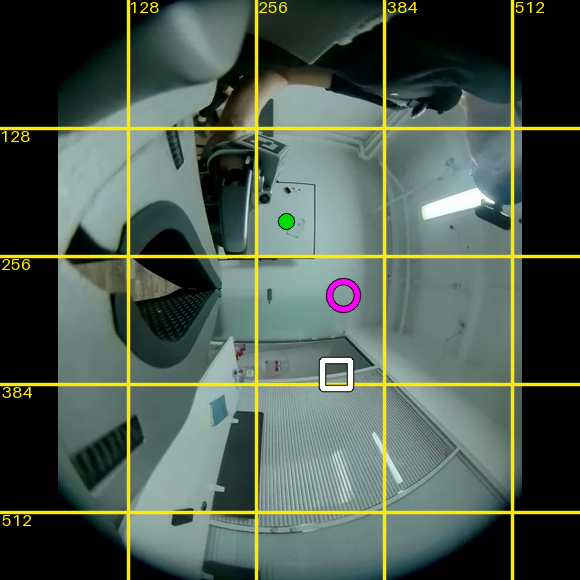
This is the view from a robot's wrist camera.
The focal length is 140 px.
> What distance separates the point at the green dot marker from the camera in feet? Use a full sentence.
The z-distance from the camera to the point at the green dot marker is 6.1 ft.
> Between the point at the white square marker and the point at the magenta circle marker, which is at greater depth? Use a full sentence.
Between the point at the white square marker and the point at the magenta circle marker, the more distant from the lens is the point at the magenta circle marker.
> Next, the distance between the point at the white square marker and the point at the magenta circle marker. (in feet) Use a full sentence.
A straight line from the point at the white square marker to the point at the magenta circle marker would be 4.3 ft long.
